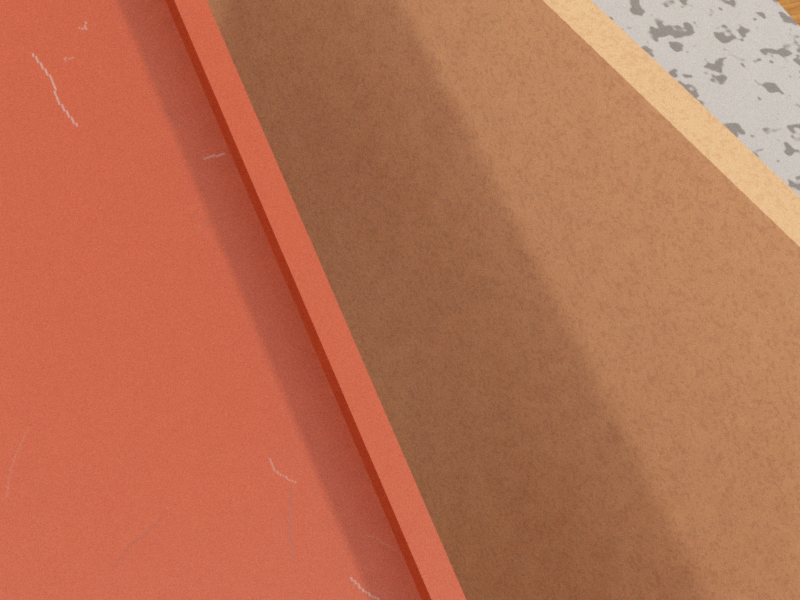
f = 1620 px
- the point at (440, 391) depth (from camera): 27.5 centimeters
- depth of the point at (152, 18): 19.5 centimeters
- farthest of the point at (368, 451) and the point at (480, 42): the point at (480, 42)
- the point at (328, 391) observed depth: 18.6 centimeters
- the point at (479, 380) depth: 26.4 centimeters
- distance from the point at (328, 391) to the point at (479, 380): 8.0 centimeters
